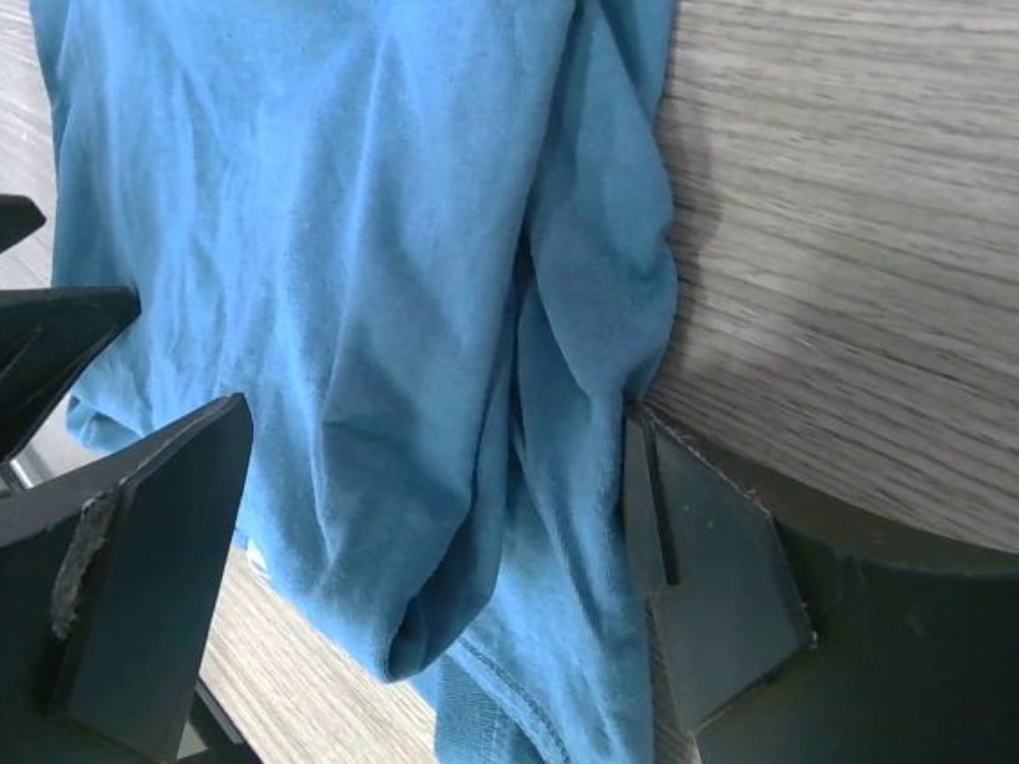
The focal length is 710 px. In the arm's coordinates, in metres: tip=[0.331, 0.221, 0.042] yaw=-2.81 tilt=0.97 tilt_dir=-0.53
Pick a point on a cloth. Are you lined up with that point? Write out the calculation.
Cloth: pixel (353, 120)
Where the gripper would land if it went straight down: (434, 412)
Gap right in the picture ≈ -0.032 m
Gap up in the picture ≈ 0.062 m
Picture right, in the arm's axes = (cos(yaw), sin(yaw)) = (cos(-2.81), sin(-2.81)) = (-0.946, -0.326)
Picture up, in the arm's axes = (-sin(yaw), cos(yaw)) = (0.326, -0.946)
Move = gap right × picture right + gap up × picture up = -0.032 × (-0.946, -0.326) + 0.062 × (0.326, -0.946) = (0.050, -0.048) m
New position = tip + move = (0.331, 0.221) + (0.050, -0.048) = (0.381, 0.173) m
Length of the move = √(0.050² + (-0.048)²) = 0.069 m
Lined up (within 0.02 m)? 0.069 ≥ 0.02, so no
